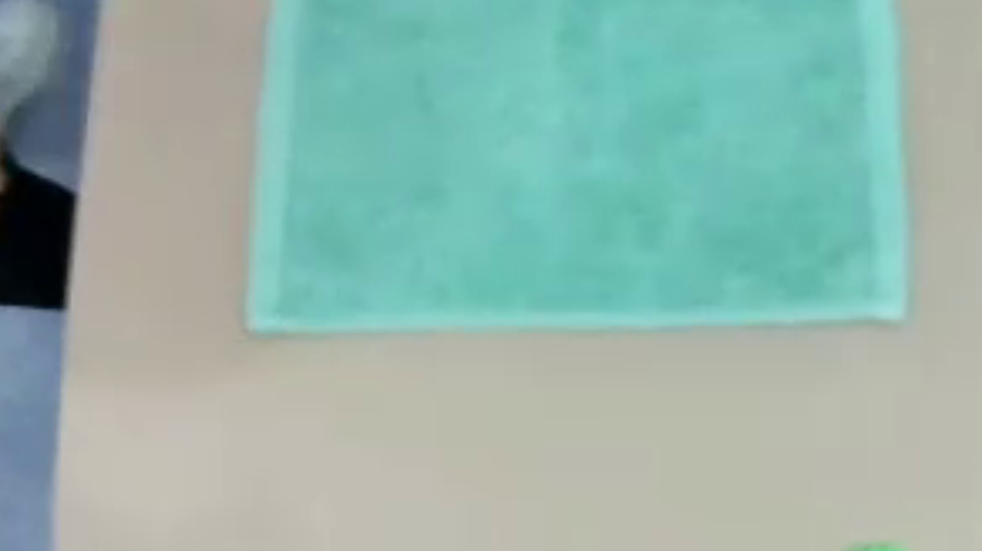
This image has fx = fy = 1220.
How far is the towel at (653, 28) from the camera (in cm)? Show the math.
Actual span: about 33.9 cm
Edges: (270, 38), (895, 23)
Span in pixels = sqrt((895 - 270)^2 + (38 - 23)^2) = 625 px
Distance from the camera = focal length * actual span / span in pixels = 1220 * 33.9 / 625 = 66.2 cm
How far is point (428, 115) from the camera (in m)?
0.638
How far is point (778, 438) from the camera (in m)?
0.579
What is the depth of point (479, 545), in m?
0.590
